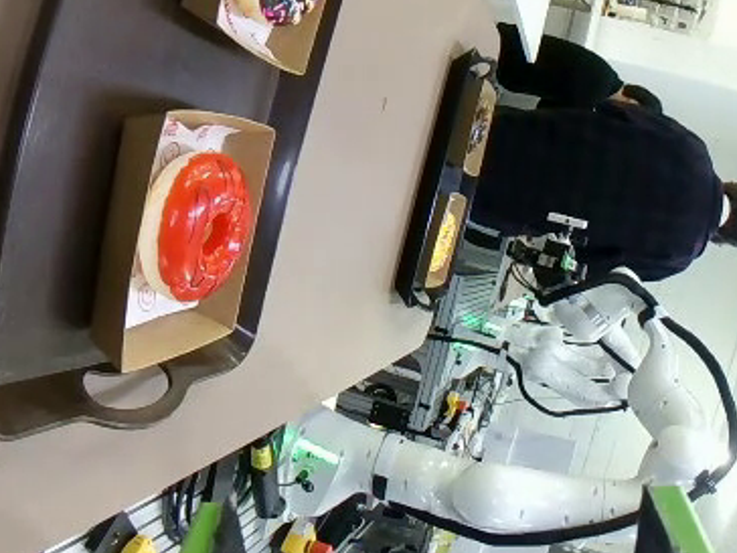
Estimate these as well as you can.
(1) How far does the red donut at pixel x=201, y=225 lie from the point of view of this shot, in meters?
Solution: ~0.422 m
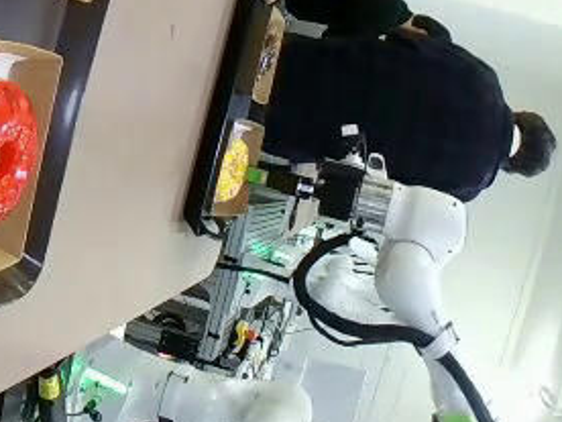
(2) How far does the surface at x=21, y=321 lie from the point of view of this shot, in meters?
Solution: ~0.592 m
